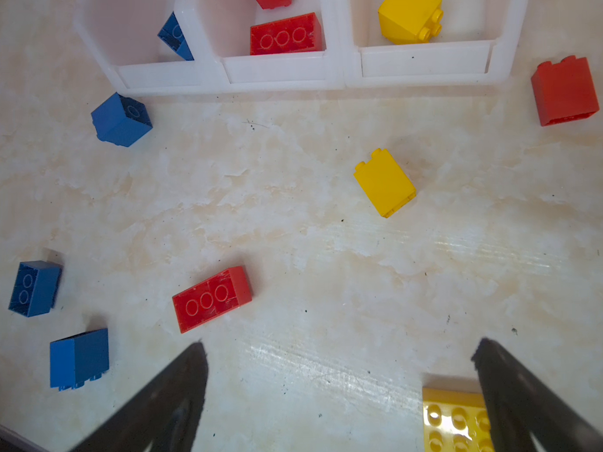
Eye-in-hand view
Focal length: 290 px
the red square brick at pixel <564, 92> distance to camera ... 211 millimetres
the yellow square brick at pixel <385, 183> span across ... 31 millimetres
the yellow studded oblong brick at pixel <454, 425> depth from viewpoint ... 200 millimetres
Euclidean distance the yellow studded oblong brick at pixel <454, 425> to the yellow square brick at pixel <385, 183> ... 162 millimetres
